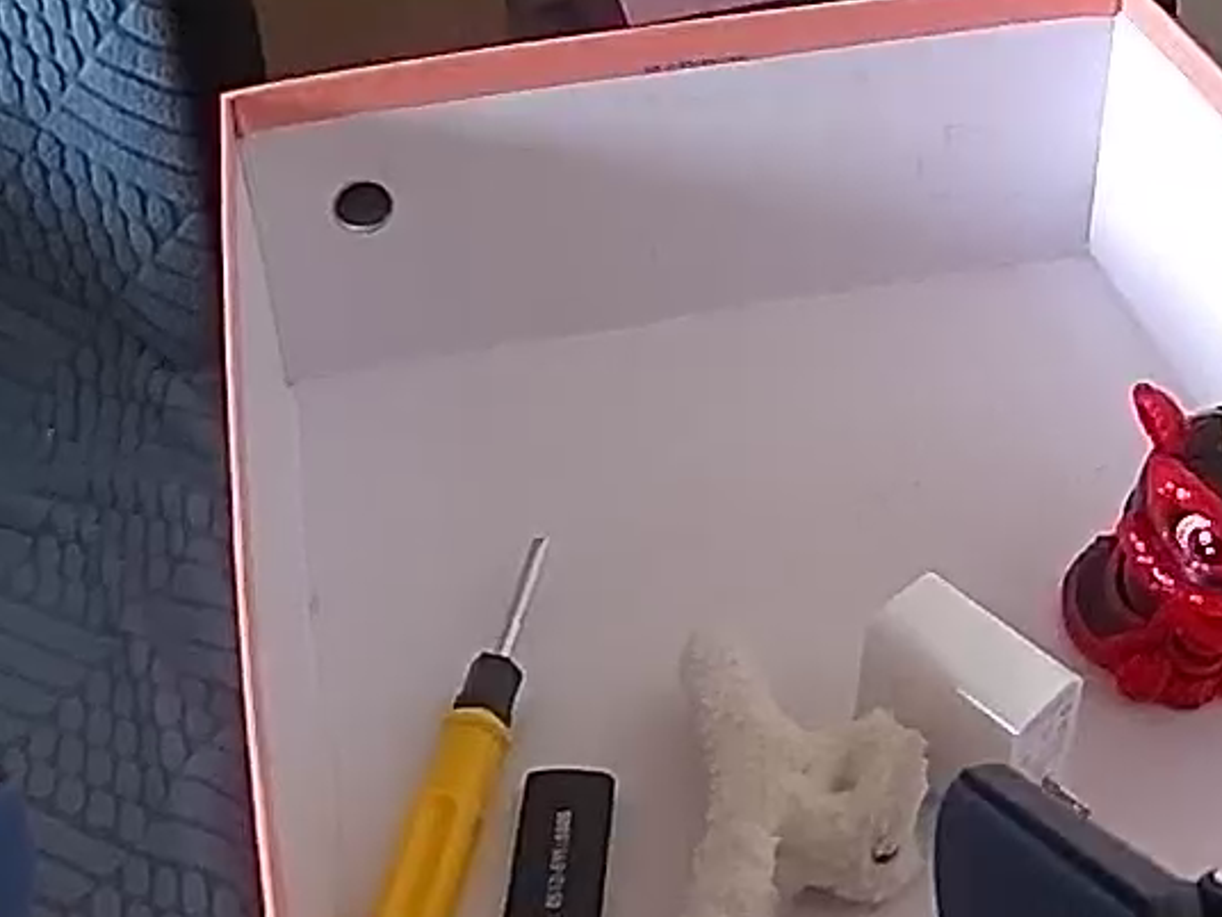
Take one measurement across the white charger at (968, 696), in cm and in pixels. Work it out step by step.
Actual size ≈ 3.6 cm
Edge pixels: (931, 749), (1015, 630)
Size in pixels = √((1015 − 931)² + (749 − 630)²) = 146 px
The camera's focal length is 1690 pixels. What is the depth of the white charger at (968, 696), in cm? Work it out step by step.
Depth = focal length × actual size ÷ size in pixels = 1690 × 3.6 ÷ 146 = 41.7 cm
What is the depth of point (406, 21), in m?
1.210
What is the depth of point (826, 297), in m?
0.590
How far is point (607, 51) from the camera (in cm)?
52.3
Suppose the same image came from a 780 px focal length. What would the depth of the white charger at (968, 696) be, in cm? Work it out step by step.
Depth = focal length × actual size ÷ size in pixels = 780 × 3.6 ÷ 146 = 19.2 cm
